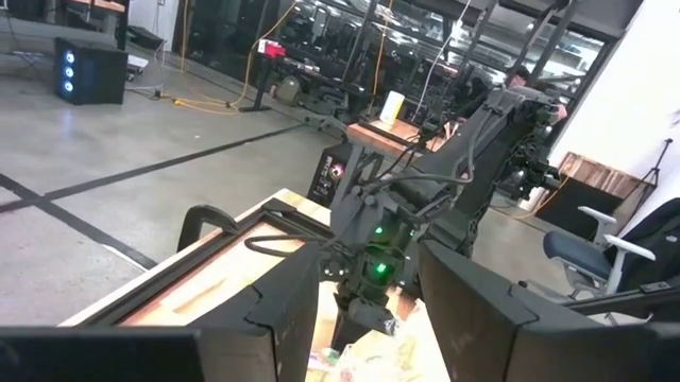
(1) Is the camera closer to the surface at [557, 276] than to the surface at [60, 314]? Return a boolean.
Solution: False
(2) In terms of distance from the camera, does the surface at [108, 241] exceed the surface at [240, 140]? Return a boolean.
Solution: False
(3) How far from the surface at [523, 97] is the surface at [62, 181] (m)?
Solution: About 2.31 metres.
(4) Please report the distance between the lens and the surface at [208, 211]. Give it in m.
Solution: About 0.60 metres.
